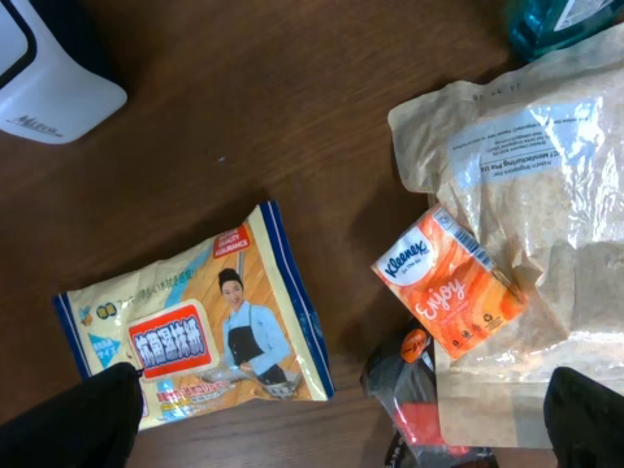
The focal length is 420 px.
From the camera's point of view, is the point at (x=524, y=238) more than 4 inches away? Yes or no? Yes
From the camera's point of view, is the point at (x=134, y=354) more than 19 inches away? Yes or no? No
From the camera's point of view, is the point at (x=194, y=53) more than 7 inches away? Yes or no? Yes
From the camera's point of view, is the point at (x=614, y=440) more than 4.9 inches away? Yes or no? No
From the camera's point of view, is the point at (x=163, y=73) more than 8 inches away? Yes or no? Yes
